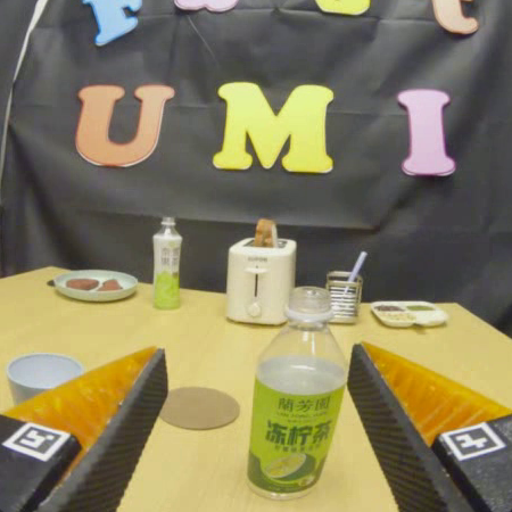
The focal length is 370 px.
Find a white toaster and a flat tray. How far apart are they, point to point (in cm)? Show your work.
White toaster: pixel (259, 280), depth ≈ 64.8 cm
Flat tray: pixel (409, 313), depth ≈ 66.3 cm
Offset in the image plane ≈ 31.1 cm
Depth offset = 66.3 − 64.8 = 1.5 cm
Total distance = √(offset in the image plane² + depth offset²) = √(31.1² + 1.5²) = 31.1 cm
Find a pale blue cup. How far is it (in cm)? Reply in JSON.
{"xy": [42, 376], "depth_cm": 24.4}
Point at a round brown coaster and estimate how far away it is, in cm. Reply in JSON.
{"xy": [199, 407], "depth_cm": 33.9}
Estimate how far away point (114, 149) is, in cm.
100.5
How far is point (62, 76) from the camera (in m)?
1.043
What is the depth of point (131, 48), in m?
1.032
